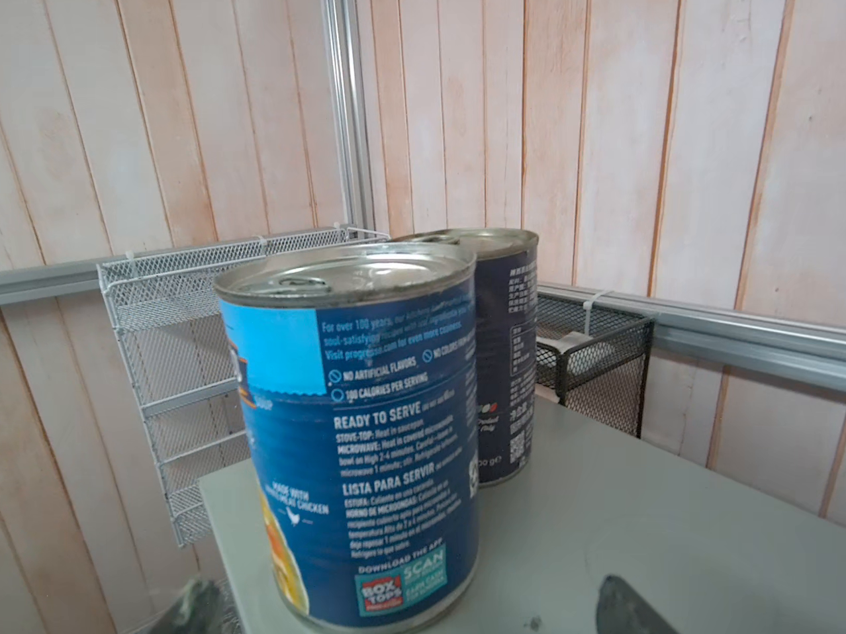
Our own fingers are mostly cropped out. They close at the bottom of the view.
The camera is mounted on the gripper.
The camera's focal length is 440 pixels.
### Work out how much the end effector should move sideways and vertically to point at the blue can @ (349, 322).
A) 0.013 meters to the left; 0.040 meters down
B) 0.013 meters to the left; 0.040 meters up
B)

